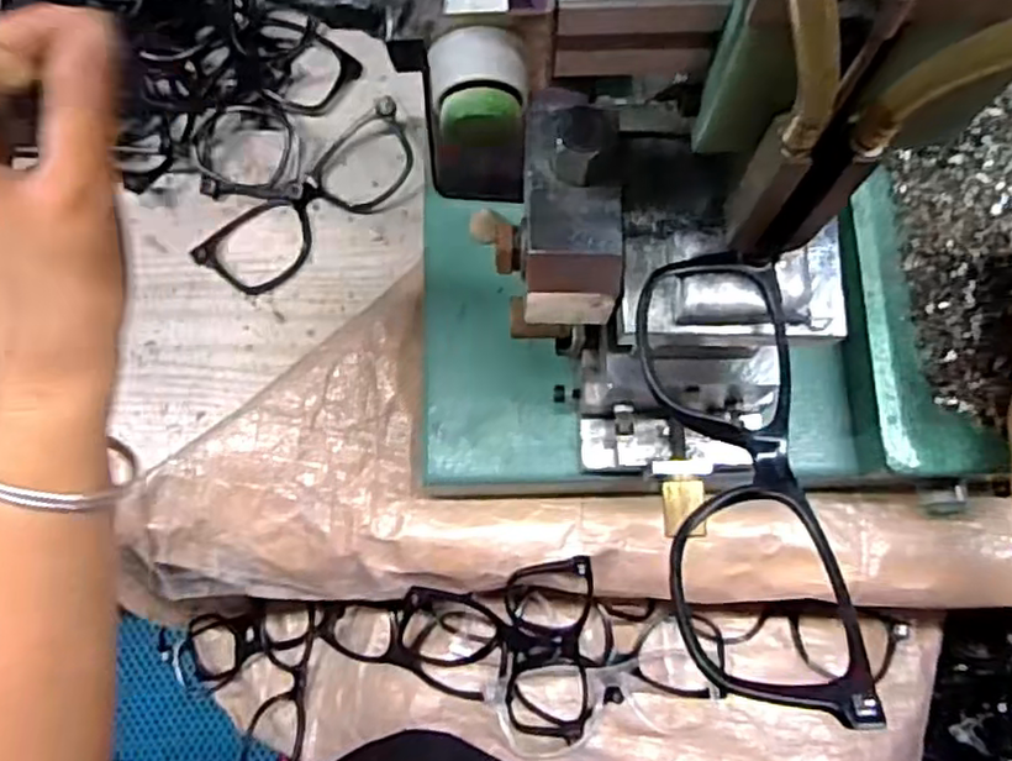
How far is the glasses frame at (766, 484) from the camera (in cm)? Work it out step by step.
Opposite edges: (680, 261), (789, 705)
Actual size ≈ 13.0 cm
Size in pixels = √((789 − 680)² + (705 − 261)²) = 457 px
Focal length ≈ 800 px
Depth = focal length × actual size / size in pixels = 800 × 13.0 / 457 = 22.8 cm
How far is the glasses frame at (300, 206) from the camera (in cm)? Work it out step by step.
Opposite edges: (195, 264), (396, 106)
Actual size ≈ 14.7 cm
Size in pixels = √((396 − 195)² + (264 − 106)²) = 256 px
Depth = focal length × actual size / size in pixels = 800 × 14.7 / 256 = 45.9 cm
